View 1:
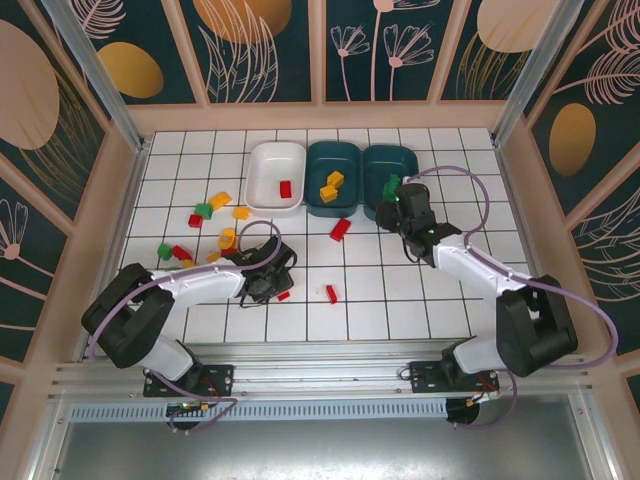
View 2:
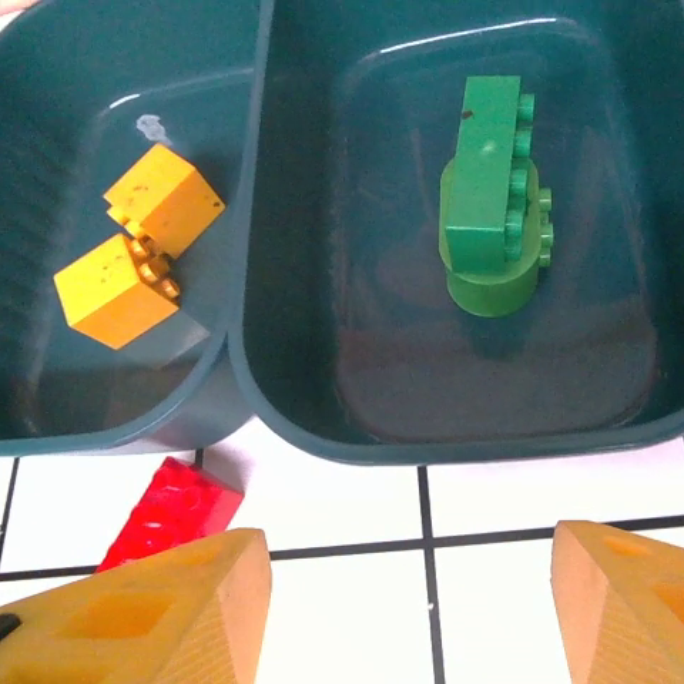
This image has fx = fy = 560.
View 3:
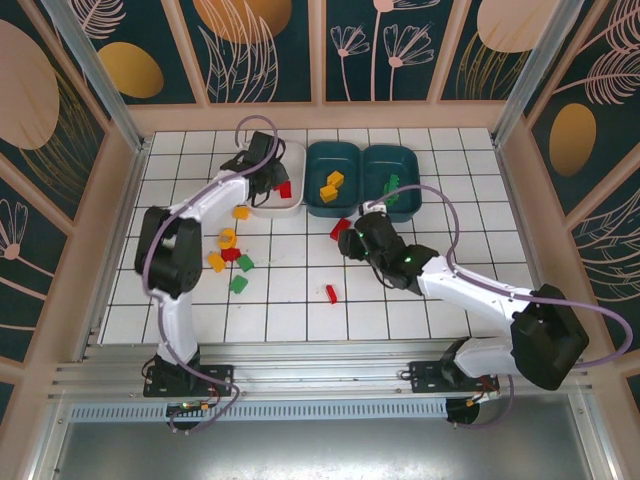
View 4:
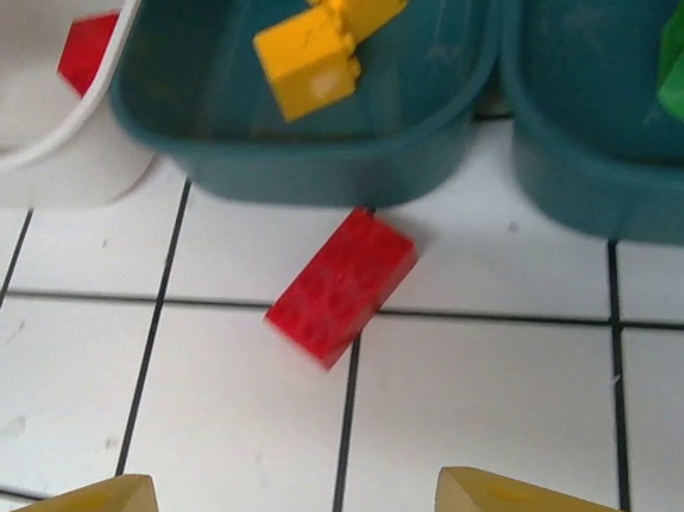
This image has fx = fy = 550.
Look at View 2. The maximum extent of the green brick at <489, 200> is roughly 69 millimeters.
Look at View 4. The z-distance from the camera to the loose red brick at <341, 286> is 228 millimeters.
